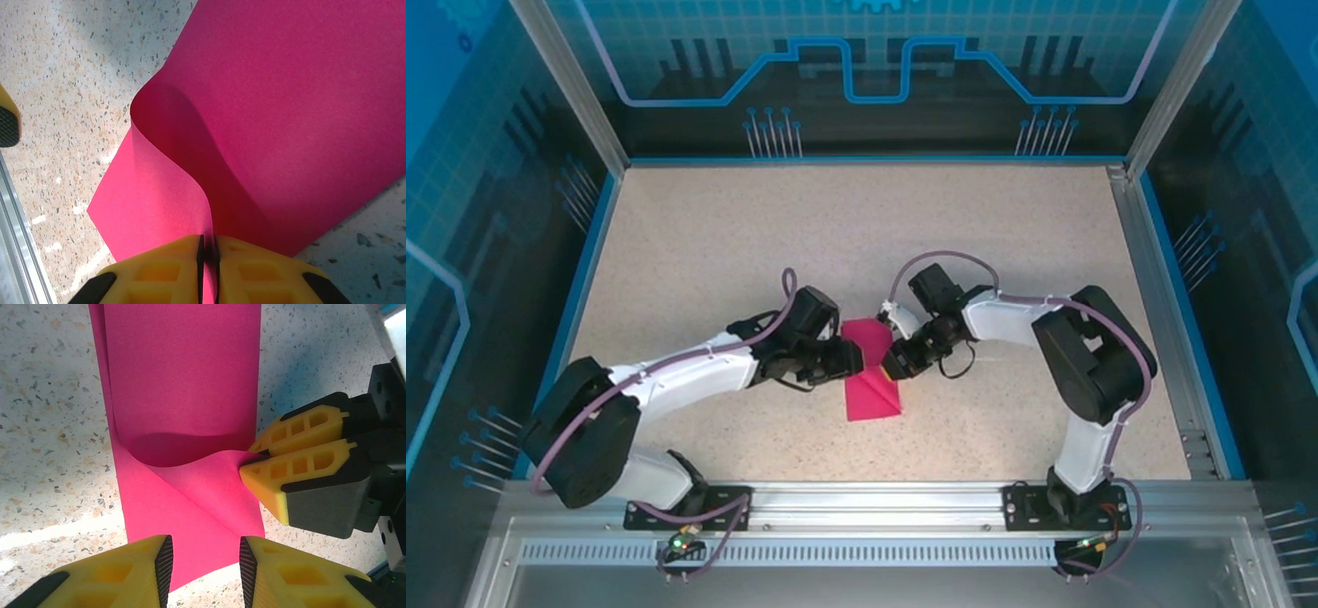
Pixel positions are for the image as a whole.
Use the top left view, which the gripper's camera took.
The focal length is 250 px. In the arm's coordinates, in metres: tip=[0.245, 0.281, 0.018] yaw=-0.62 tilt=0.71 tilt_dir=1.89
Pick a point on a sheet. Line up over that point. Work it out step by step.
Sheet: pixel (304, 114)
Spot straight below the gripper: (207, 246)
Error right in the picture ~ 0.032 m
Error up in the picture ~ 0.048 m
Picture right, in the arm's axes = (cos(yaw), sin(yaw)) = (cos(-0.62), sin(-0.62)) = (0.814, -0.581)
Picture up, in the arm's axes = (-sin(yaw), cos(yaw)) = (0.581, 0.814)
Move = error right * picture right + error up * picture up = 0.032 * (0.814, -0.581) + 0.048 * (0.581, 0.814) = (0.054, 0.020) m
New position = tip + move = (0.245, 0.281) + (0.054, 0.020) = (0.299, 0.301) m
Distance to move = sqrt(0.054**2 + 0.020**2) = 0.058 m
Lined up before the move (within 0.02 m)? 0.058 >= 0.02, so no
